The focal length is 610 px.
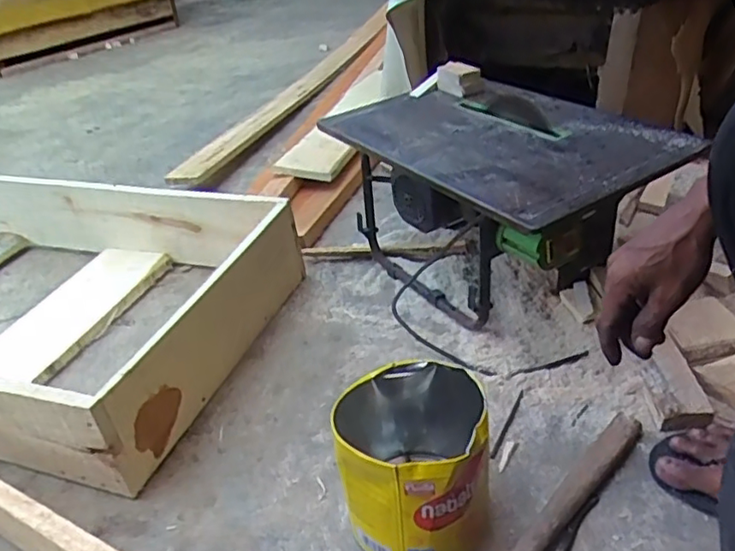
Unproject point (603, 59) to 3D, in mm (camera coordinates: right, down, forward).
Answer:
(430, -393, 1102)

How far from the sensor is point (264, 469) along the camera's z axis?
0.731m

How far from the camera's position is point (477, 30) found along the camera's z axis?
3.867 feet

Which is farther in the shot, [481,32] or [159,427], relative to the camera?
[481,32]

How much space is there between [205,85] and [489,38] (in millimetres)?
902

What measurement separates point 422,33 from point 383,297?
51.7 cm

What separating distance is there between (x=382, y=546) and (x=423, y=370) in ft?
0.586

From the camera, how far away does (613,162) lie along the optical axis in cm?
74.6

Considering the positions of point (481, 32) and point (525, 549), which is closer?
point (525, 549)

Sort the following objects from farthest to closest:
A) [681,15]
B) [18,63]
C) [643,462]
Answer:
[18,63] → [681,15] → [643,462]

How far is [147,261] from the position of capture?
1127 millimetres

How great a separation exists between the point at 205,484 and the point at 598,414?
0.478m

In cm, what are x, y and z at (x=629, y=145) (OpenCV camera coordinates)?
(33.6, -16.6, 77.7)

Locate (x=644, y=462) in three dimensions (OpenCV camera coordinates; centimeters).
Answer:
(30.8, 20.8, 67.3)

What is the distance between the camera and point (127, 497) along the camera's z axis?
0.712 m

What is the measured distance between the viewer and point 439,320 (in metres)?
0.913

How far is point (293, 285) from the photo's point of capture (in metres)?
1.005

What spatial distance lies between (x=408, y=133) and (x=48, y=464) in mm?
644

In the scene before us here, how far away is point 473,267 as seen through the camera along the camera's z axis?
3.261 feet

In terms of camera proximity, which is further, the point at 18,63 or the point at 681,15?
the point at 18,63

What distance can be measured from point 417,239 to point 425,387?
43.7 centimetres

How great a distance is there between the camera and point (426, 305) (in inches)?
36.88

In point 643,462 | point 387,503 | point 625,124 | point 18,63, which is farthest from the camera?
point 18,63
